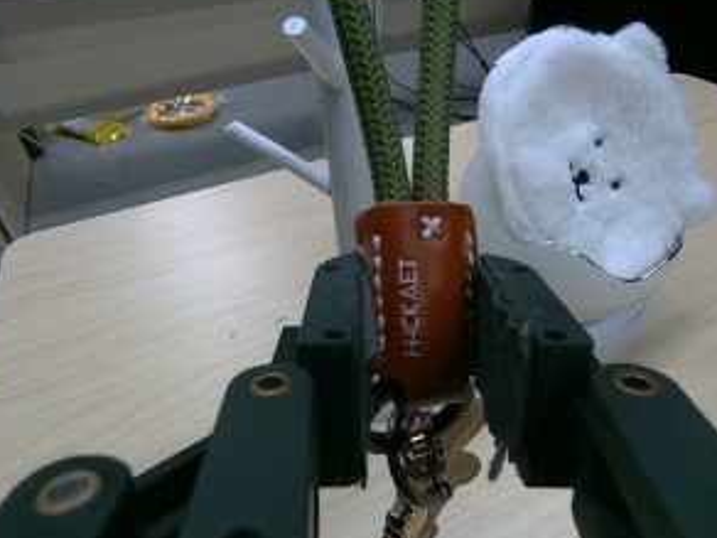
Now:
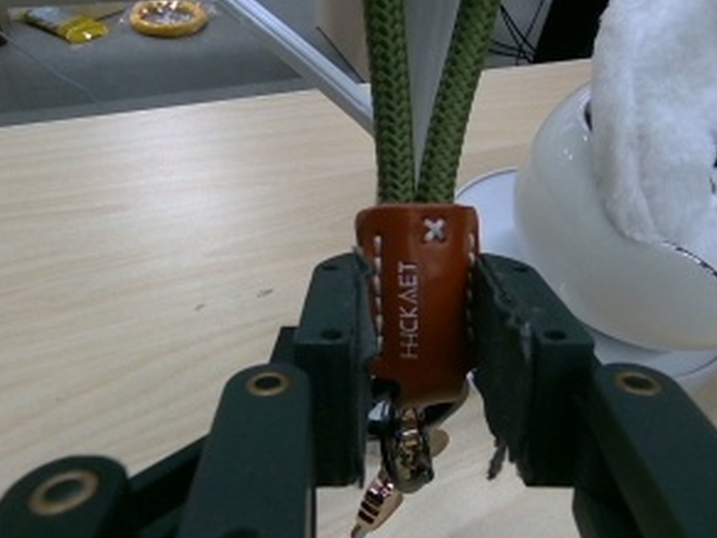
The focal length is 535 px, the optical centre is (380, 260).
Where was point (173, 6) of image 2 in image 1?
[186, 100]
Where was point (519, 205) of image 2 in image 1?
hidden
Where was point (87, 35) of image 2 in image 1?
[113, 136]
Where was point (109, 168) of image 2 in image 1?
[155, 243]
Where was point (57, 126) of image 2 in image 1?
[113, 217]
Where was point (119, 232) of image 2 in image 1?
[168, 289]
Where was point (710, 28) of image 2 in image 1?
[553, 93]
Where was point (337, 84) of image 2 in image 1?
[300, 167]
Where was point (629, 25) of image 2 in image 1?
[494, 100]
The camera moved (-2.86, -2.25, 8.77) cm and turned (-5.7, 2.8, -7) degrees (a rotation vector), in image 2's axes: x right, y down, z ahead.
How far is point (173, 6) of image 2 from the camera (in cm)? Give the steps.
Match in image 1: (186, 100)
Lens distortion: small
With the camera's turn undone = (186, 100) rotated by (5.7, -2.8, 7) degrees = (173, 11)
Disparity in y = 11 - 6 = 5 px, too small to triangulate
Estimated depth ~ 203.9 cm
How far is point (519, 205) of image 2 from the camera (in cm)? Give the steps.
Match in image 1: hidden, so can't triangulate
Estimated depth ~ 24.8 cm
